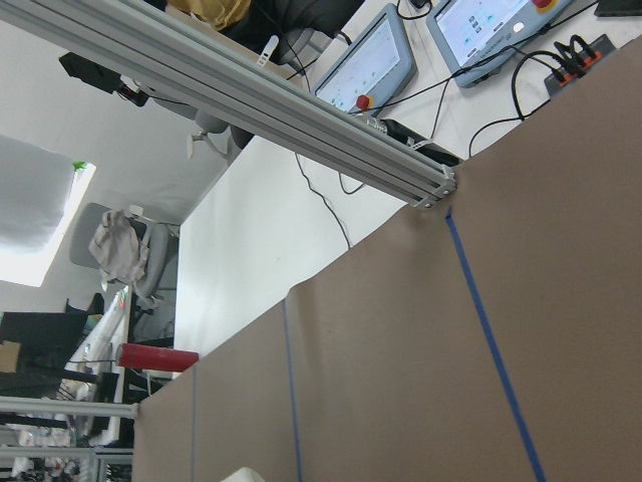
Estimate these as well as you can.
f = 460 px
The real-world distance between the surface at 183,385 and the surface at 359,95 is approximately 83 centimeters.
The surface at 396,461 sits 60 centimeters from the camera.
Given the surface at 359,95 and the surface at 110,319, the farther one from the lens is the surface at 110,319.
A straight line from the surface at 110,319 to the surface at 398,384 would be 199 centimeters long.
